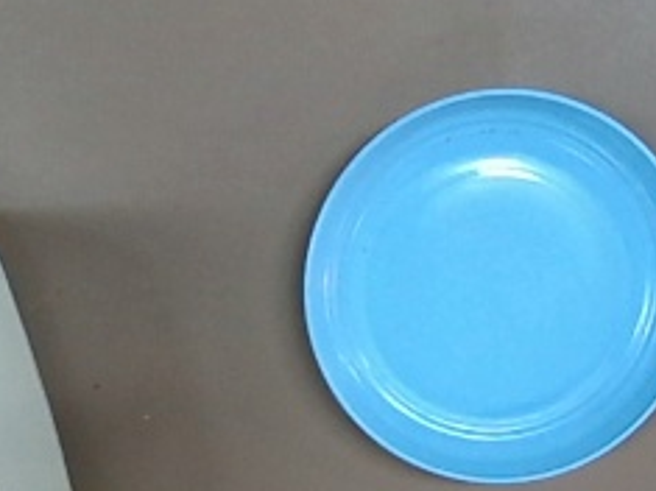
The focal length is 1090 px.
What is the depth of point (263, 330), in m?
0.566
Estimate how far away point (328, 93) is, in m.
0.548
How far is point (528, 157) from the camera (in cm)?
54.4
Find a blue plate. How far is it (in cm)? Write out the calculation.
Location: (503, 252)
Endpoints: (502, 90), (502, 481)
Apparent span = 481 − 90 = 391 px
Physical span ≈ 19.9 cm
Depth = focal length × physical span / apparent span = 1090 × 19.9 / 391 = 55.5 cm
